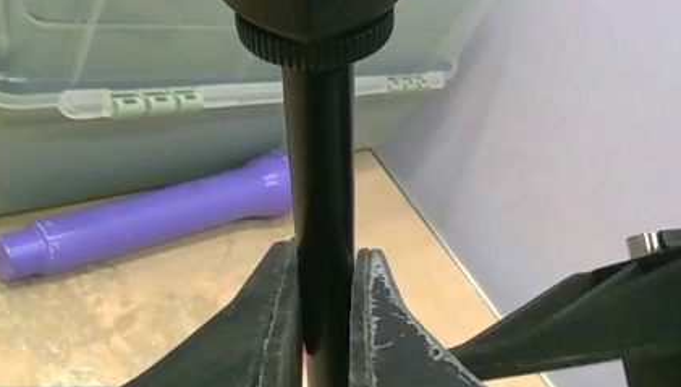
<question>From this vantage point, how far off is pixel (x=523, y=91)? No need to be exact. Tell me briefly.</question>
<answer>About 25 in.</answer>
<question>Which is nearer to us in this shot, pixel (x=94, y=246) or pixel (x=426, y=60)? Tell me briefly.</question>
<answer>Pixel (x=94, y=246) is closest.</answer>
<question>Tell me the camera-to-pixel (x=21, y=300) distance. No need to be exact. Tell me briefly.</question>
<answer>Pixel (x=21, y=300) sits about 15 in away.</answer>
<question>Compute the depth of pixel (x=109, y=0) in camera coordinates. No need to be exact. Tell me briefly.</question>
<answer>The depth is 13 in.</answer>
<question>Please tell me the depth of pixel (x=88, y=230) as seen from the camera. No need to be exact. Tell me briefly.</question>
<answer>Its depth is about 16 in.</answer>
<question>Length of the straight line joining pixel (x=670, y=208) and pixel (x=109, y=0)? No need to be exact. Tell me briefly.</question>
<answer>The distance is about 18 in.</answer>
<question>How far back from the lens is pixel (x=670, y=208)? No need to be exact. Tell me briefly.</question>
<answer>About 22 in from the camera.</answer>
